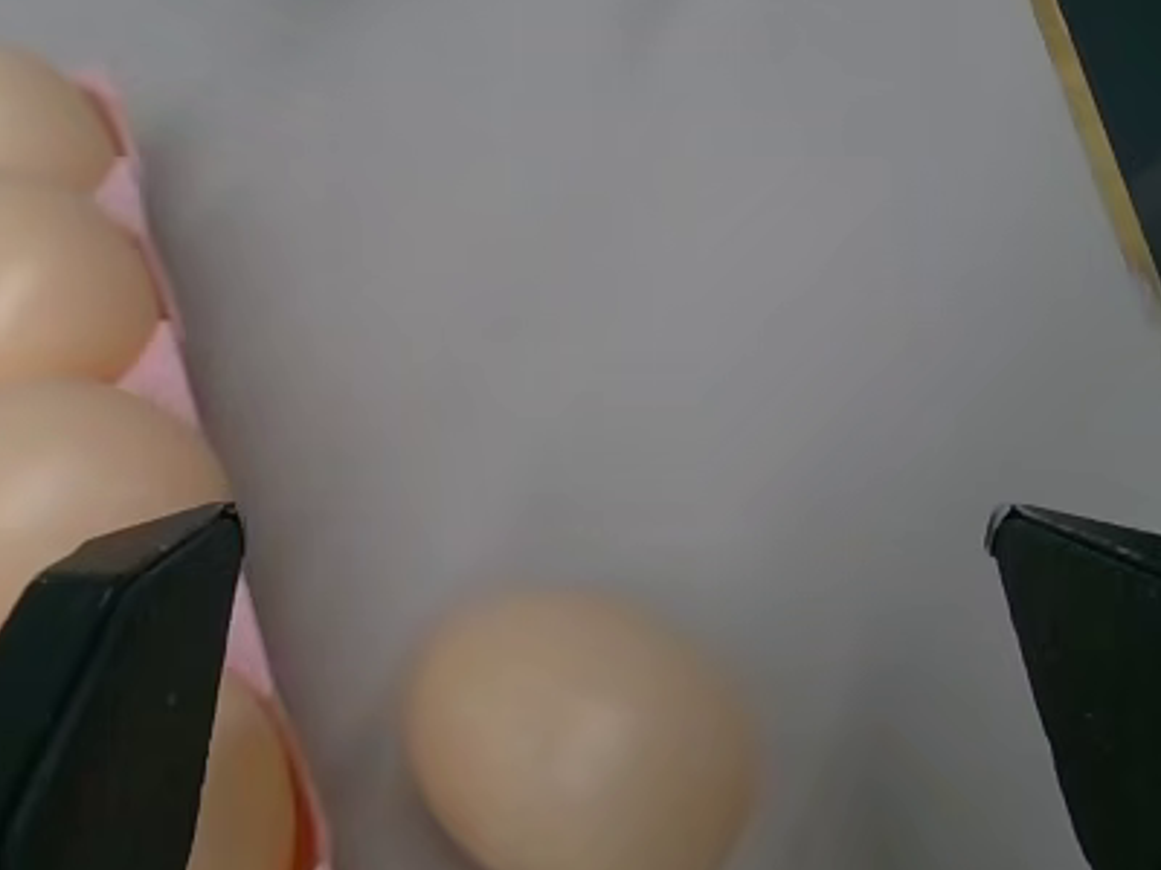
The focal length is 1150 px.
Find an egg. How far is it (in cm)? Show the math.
Pixel: (579, 743)
Edges: (422, 659), (733, 845)
Span in pixels = sqrt((733 - 422)**2 + (845 - 659)**2) = 362 px
Actual span ~ 4.3 cm
Depth = focal length * actual span / span in pixels = 1150 * 4.3 / 362 = 13.7 cm
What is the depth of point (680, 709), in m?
0.130
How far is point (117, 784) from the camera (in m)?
0.072
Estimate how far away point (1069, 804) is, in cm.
9.2
